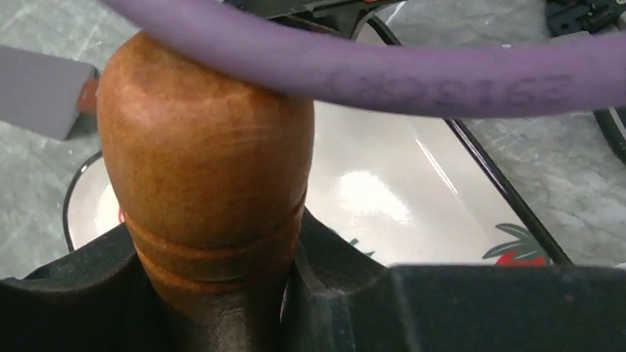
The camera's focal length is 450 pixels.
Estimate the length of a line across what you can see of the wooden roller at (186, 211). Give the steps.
True size ≈ 3.0 cm
Edges: (118, 200), (298, 230)
Apparent size = √((298 − 118)² + (230 − 200)²) = 182 px
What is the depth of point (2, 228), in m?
0.38
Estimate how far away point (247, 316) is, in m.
0.09
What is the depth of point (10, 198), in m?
0.39
